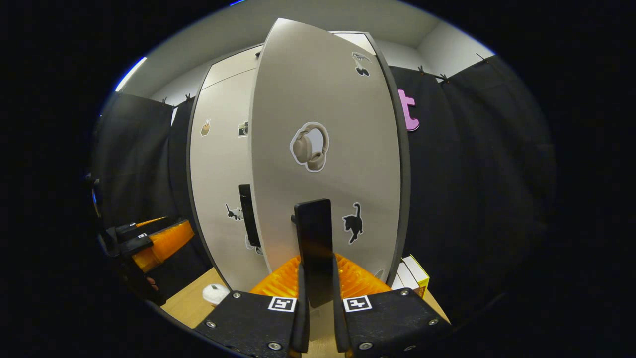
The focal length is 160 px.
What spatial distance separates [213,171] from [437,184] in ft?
3.134

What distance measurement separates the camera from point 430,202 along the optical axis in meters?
0.683

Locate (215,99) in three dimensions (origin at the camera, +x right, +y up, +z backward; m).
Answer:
(-0.296, 0.271, -0.320)

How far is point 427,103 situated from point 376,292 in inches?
40.73

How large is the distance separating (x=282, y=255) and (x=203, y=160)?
37.2 centimetres

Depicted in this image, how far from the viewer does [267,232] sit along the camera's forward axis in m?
0.133

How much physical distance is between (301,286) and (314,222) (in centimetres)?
5.7

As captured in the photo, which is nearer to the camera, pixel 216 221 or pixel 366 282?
pixel 366 282

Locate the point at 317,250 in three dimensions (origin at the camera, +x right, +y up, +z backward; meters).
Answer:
(-0.002, -0.063, -0.120)

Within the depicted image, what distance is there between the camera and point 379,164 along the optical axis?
0.746 feet

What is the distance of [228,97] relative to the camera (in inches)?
12.27

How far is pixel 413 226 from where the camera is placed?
0.702m

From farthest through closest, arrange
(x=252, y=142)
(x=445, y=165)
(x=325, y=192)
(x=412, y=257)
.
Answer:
(x=445, y=165)
(x=412, y=257)
(x=325, y=192)
(x=252, y=142)

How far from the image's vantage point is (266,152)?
0.133 m

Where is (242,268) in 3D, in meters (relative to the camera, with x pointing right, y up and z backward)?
(-0.223, -0.284, -0.361)

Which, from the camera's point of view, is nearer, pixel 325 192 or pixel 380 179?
pixel 325 192

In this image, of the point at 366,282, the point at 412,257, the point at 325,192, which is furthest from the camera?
the point at 412,257

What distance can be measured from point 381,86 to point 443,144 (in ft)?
2.299

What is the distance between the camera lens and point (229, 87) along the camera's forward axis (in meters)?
0.308

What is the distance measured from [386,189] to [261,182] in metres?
0.197

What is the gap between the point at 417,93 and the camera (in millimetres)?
665

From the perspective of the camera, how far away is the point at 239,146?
0.317 m

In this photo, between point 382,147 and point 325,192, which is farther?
point 382,147
